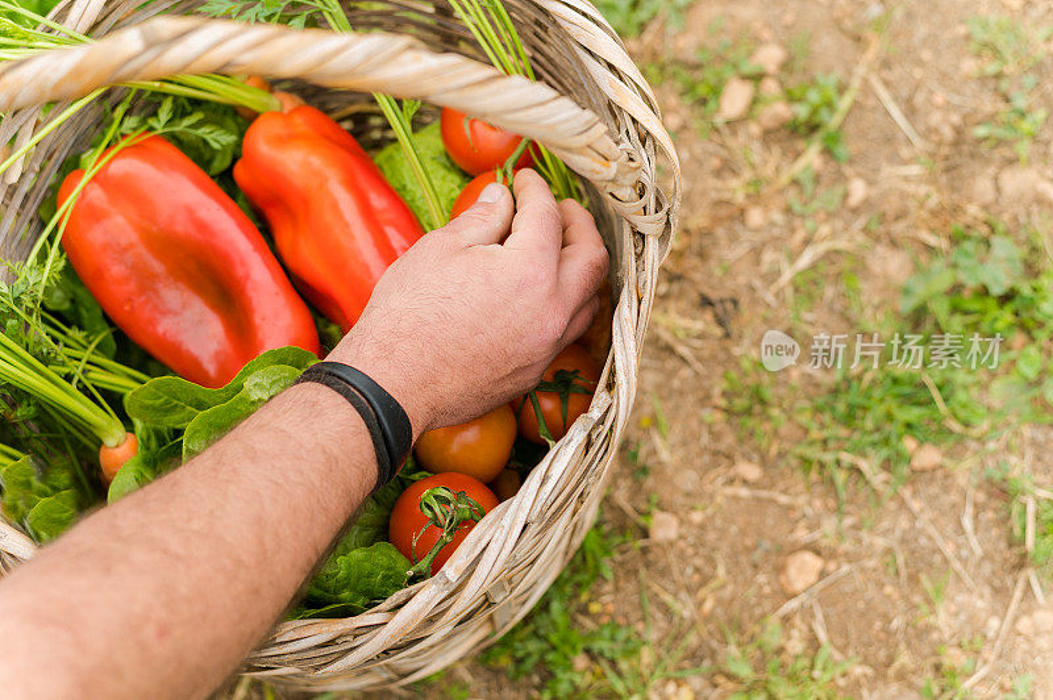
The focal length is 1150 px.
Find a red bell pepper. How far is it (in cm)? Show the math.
Position in the image: (180, 265)
Edge pixels: (80, 170), (312, 351)
Span in pixels = sqrt((312 - 80)^2 + (351 - 170)^2) = 294 px
Real span ≈ 16.9 cm
Depth = focal length * real span / span in pixels = 1150 * 16.9 / 294 = 66.1 cm
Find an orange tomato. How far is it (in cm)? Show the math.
Position in the image: (470, 445)
Edge pixels: (417, 461), (515, 433)
Span in pixels = sqrt((515 - 417)^2 + (461 - 433)^2) = 102 px
Real span ≈ 5.5 cm
Depth = focal length * real span / span in pixels = 1150 * 5.5 / 102 = 62.0 cm
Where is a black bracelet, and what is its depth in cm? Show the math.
Position in the image: (371, 413)
Edge pixels: (328, 362), (404, 459)
Span in pixels = sqrt((404 - 328)^2 + (459 - 362)^2) = 123 px
Real span ≈ 5.4 cm
Depth = focal length * real span / span in pixels = 1150 * 5.4 / 123 = 50.5 cm
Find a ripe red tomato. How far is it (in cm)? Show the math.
Position in the image: (420, 521)
Edge pixels: (395, 548), (479, 482)
Span in pixels = sqrt((479 - 395)^2 + (548 - 482)^2) = 107 px
Real span ≈ 5.6 cm
Depth = focal length * real span / span in pixels = 1150 * 5.6 / 107 = 60.2 cm
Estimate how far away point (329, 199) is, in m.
0.650
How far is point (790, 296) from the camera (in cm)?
81.5
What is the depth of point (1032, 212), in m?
0.811
